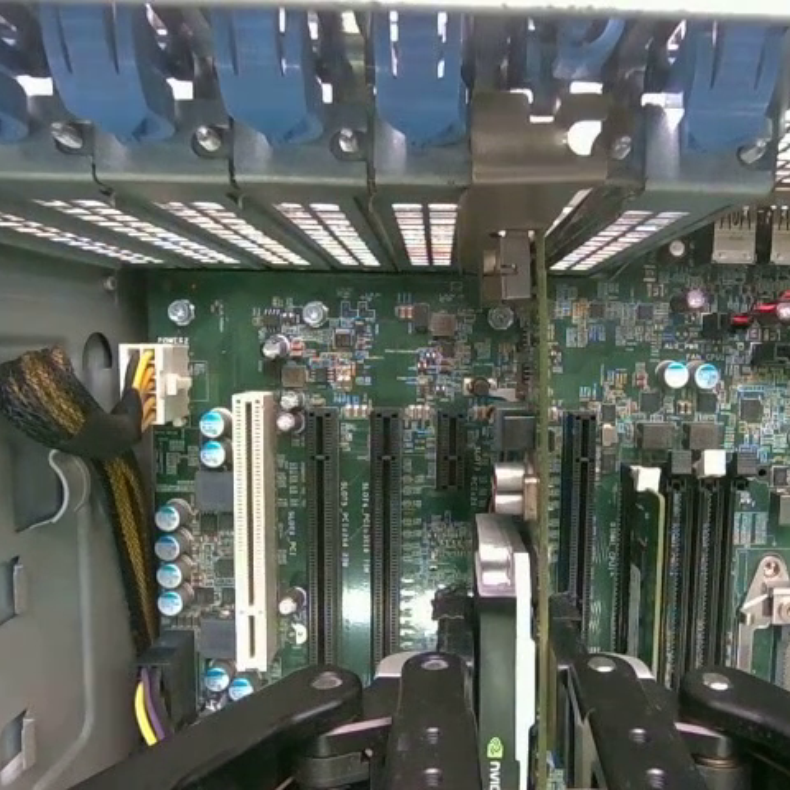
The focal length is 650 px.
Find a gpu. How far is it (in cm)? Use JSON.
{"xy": [502, 611], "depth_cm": 13.2}
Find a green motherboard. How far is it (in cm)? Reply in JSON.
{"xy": [357, 329], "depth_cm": 20.5}
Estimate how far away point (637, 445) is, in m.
0.211
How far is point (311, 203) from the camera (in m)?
0.109
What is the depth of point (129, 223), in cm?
12.8
